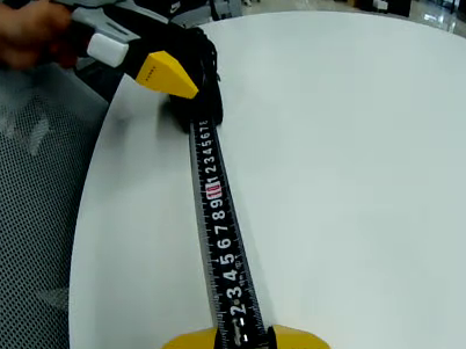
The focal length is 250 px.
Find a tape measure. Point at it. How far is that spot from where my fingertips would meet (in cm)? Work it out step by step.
Where the fingertips would meet: pixel (254, 324), depth: about 12.5 cm
Tape measure: pixel (232, 290), depth: about 12.7 cm
Forward = object depth - fingertip depth = 12.7 - 12.5 = 0.2 cm
Right of the fingertips: about -1.2 cm
Down from the fingertips: about -2.0 cm
Straight-line distance = sqrt(forward^2 + right^2 + down^2) = sqrt(0.2^2 + (-1.2)^2 + (-2.0)^2) = 2.3 cm
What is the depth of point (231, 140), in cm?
20.6
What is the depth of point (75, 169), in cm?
23.2
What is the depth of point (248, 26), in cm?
38.5
